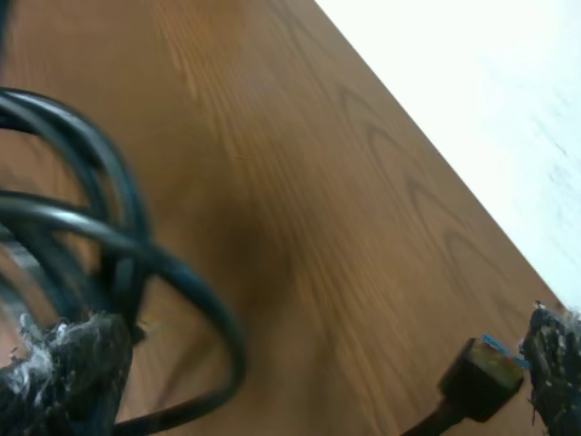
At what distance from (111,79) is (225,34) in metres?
0.214

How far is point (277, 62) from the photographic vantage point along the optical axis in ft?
2.078

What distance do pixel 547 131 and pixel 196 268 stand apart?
463 millimetres

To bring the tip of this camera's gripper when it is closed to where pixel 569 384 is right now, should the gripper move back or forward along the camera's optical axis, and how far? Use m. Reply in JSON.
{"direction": "back", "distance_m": 0.020}

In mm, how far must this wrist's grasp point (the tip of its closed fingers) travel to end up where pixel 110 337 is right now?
47

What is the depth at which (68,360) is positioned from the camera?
3.00 inches

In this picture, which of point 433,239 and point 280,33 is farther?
point 280,33

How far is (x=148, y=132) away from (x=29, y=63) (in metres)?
0.161

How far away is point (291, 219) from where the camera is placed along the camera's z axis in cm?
46.0

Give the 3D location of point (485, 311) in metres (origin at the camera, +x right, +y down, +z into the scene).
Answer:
(0.242, 0.116, 0.468)

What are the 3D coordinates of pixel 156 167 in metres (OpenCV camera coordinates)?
(-0.147, -0.056, 0.447)

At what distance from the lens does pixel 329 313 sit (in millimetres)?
406

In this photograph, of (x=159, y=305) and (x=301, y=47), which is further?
(x=301, y=47)

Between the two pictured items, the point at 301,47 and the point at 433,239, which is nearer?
the point at 433,239

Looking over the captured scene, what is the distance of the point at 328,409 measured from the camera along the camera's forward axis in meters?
0.351

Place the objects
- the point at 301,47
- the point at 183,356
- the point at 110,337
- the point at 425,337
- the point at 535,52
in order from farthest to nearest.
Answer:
the point at 301,47 > the point at 535,52 > the point at 425,337 > the point at 183,356 > the point at 110,337

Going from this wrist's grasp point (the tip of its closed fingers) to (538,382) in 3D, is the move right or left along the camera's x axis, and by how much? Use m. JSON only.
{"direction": "right", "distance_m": 0.050}

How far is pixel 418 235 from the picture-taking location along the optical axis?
50.8 centimetres

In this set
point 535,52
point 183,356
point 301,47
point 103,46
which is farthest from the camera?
point 301,47

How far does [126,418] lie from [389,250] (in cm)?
32.0

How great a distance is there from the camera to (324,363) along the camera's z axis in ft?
1.226

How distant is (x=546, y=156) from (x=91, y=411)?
1.864ft

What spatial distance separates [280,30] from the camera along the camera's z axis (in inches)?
27.23

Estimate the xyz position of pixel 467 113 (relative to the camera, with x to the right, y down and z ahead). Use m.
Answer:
(0.268, -0.158, 0.571)

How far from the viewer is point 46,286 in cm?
10.0

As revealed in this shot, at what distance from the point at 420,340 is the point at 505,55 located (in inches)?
15.45

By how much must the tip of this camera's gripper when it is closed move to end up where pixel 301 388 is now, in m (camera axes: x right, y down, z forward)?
(0.004, 0.120, 0.261)
